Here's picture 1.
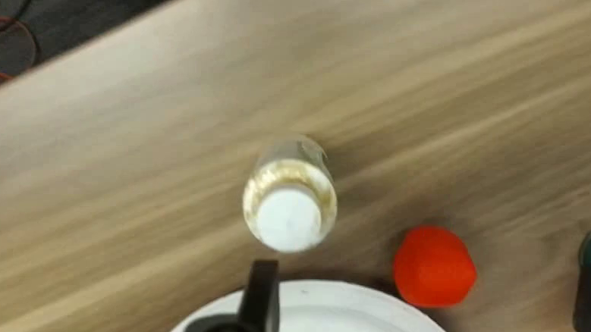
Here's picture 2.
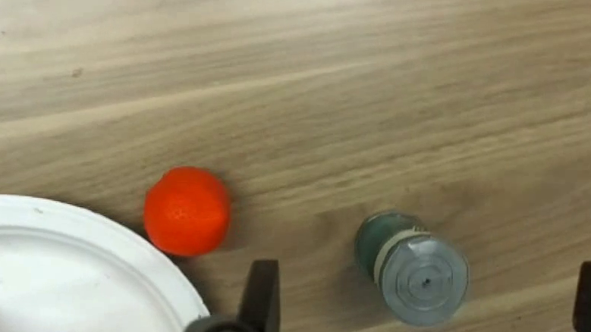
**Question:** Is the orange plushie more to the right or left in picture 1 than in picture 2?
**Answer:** right

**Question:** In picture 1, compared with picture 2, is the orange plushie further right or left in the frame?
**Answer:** right

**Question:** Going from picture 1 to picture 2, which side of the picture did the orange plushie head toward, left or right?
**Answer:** left

